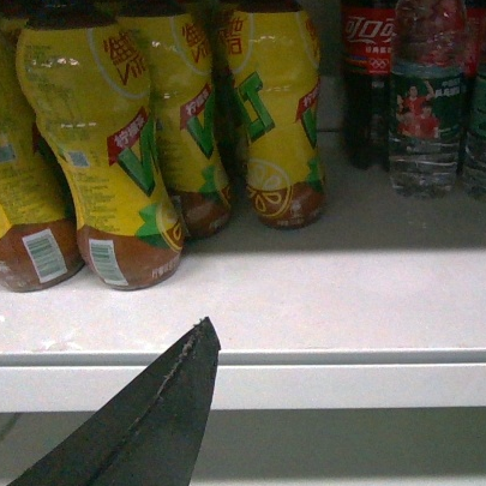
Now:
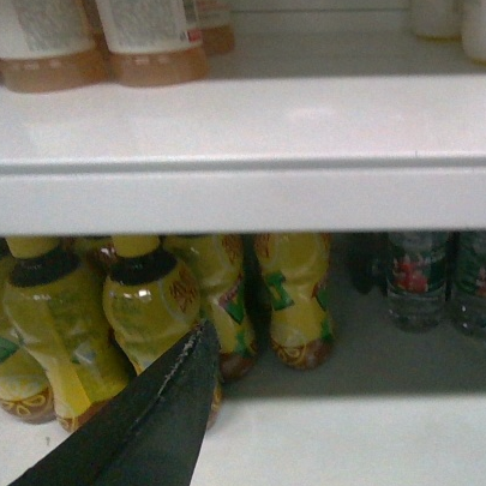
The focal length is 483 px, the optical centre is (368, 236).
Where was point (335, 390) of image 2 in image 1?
[326, 246]
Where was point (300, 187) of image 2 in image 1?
out of view
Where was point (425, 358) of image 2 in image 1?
[435, 220]
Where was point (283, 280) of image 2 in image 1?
[261, 87]
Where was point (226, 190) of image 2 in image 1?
out of view
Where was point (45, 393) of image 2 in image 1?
out of view
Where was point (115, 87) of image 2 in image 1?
out of view
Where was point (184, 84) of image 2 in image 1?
out of view
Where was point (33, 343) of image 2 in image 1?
out of view
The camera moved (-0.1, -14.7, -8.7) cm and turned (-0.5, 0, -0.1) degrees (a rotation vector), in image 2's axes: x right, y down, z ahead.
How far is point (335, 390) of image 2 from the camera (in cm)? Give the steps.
In image 1: (326, 246)
Lens distortion: small
Without the rotation = (326, 246) rotated by (0.5, 0, 0.1) degrees = (326, 242)
Disparity in y = 242 - 390 = -148 px
Pixels from centre = 242 - 236 = 6 px
Depth = (focal length · move down - pixels from centre · move ahead) / disparity = (483 · (-14.7) - 6 · (-8.7)) / (-148) = (-7100.1 - (-52.2)) / (-148) = -7047.9 / (-148) = 47.6 cm
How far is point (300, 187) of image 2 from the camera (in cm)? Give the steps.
In image 1: out of view, so can't triangulate
Depth by eye ≈ 22.1 cm
